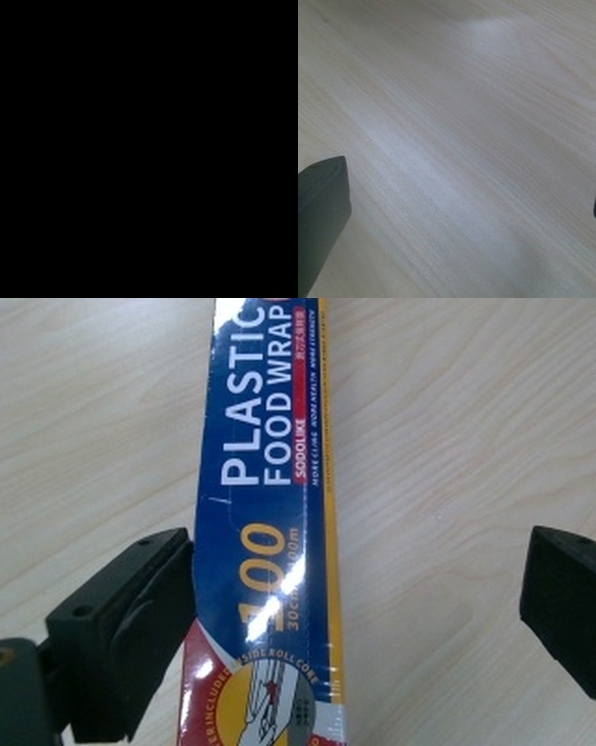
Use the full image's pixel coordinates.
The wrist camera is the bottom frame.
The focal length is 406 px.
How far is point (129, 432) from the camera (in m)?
0.203
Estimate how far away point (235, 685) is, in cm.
12.4
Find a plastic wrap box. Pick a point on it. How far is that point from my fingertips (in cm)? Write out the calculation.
Where the fingertips would meet: pixel (352, 549), depth ~ 11.4 cm
Plastic wrap box: pixel (284, 523), depth ~ 14.2 cm
Forward = object depth - fingertip depth = 14.2 - 11.4 = 2.8 cm
Right of the fingertips ~ -2.2 cm
Down from the fingertips ~ -0.7 cm
Total distance = sqrt(forward**2 + right**2 + down**2) = sqrt(2.8**2 + (-2.2)**2 + (-0.7)**2) = 3.6 cm
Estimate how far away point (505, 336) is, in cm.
26.4
